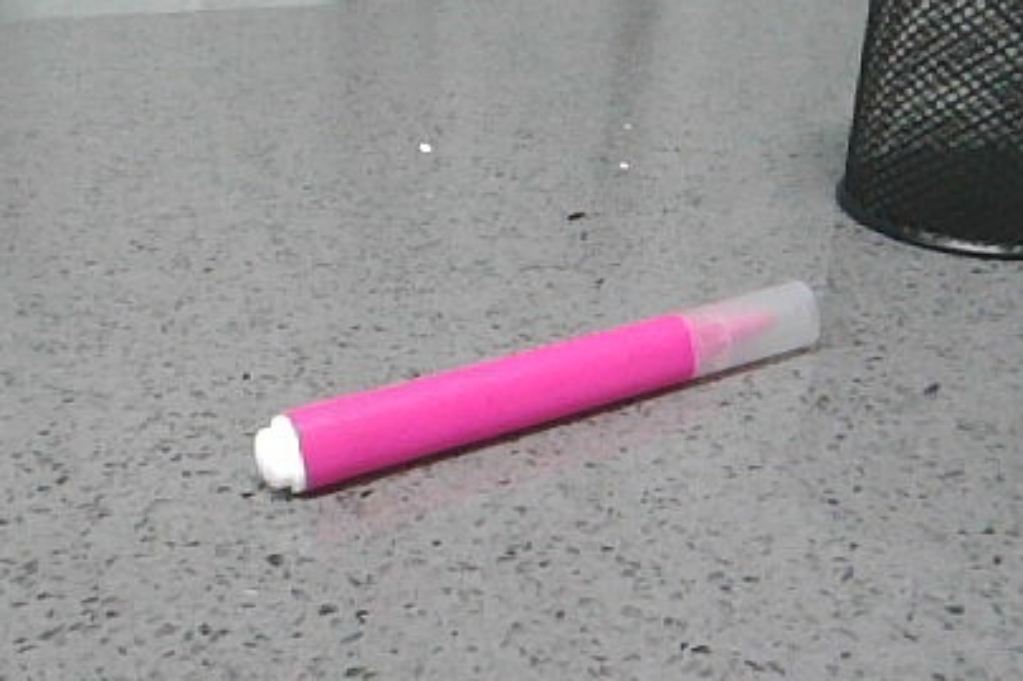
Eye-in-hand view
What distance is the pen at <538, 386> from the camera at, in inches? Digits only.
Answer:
10
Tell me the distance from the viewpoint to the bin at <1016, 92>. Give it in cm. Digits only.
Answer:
32
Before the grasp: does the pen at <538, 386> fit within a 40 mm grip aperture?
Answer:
Yes
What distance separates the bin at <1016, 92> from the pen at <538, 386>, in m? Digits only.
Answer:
0.16
